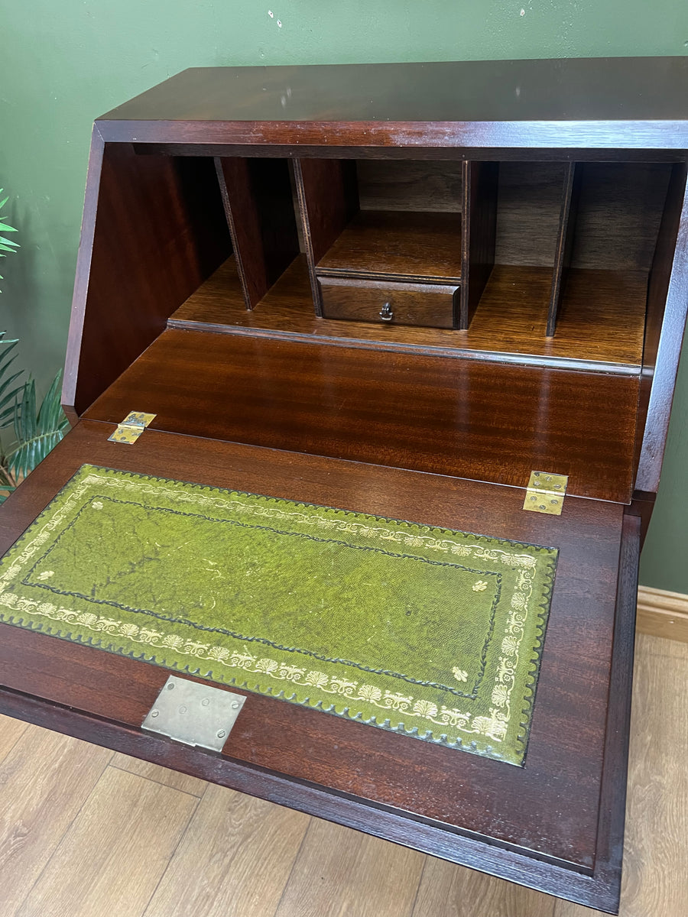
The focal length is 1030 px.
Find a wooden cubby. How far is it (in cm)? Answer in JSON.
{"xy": [440, 256], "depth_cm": 147.0}
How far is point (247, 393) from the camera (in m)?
1.450
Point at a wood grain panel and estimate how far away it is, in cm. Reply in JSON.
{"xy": [386, 407], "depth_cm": 138.9}
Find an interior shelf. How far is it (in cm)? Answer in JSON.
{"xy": [487, 335], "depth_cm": 145.3}
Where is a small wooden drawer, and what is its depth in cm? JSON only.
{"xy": [389, 301], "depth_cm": 148.1}
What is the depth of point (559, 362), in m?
1.401
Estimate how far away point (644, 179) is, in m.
1.439
